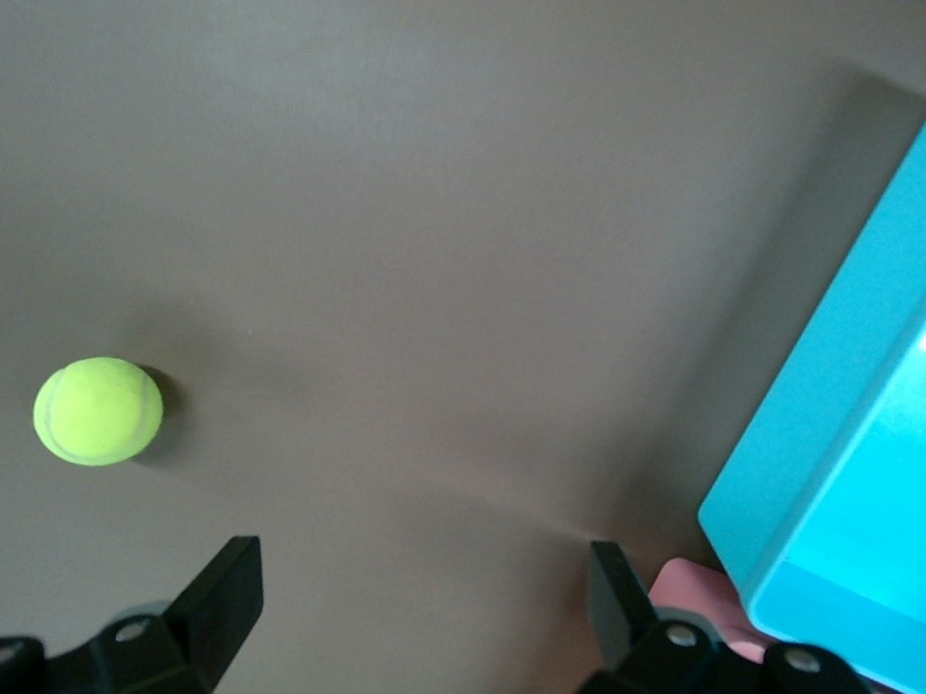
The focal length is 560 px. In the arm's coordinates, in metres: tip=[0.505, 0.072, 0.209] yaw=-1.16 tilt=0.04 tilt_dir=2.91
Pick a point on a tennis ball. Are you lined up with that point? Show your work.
Tennis ball: at (97, 412)
Where the gripper would land: (454, 392)
Error right in the picture: about -0.207 m
Error up in the picture: about 0.002 m
Picture right, in the arm's axes = (cos(yaw), sin(yaw)) = (cos(-1.16), sin(-1.16)) = (0.399, -0.917)
Picture up, in the arm's axes = (-sin(yaw), cos(yaw)) = (0.917, 0.399)
Move = error right * picture right + error up * picture up = -0.207 * (0.399, -0.917) + 0.002 * (0.917, 0.399) = (-0.081, 0.191) m
New position = tip + move = (0.505, 0.072) + (-0.081, 0.191) = (0.424, 0.263) m
Distance to move = sqrt((-0.081)^2 + 0.191^2) = 0.207 m
Lined up (within 0.02 m)? 0.207 >= 0.02, so no
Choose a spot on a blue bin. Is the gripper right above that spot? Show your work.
Blue bin: at (847, 528)
Where the gripper would land: (454, 392)
Error right in the picture: about 0.273 m
Error up in the picture: about -0.102 m
Picture right, in the arm's axes = (cos(yaw), sin(yaw)) = (cos(-1.16), sin(-1.16)) = (0.399, -0.917)
Picture up, in the arm's axes = (-sin(yaw), cos(yaw)) = (0.917, 0.399)
Move = error right * picture right + error up * picture up = 0.273 * (0.399, -0.917) + (-0.102) * (0.917, 0.399) = (0.015, -0.291) m
New position = tip + move = (0.505, 0.072) + (0.015, -0.291) = (0.520, -0.219) m
Distance to move = sqrt(0.015^2 + (-0.291)^2) = 0.291 m
Lined up (within 0.02 m)? 0.291 >= 0.02, so no
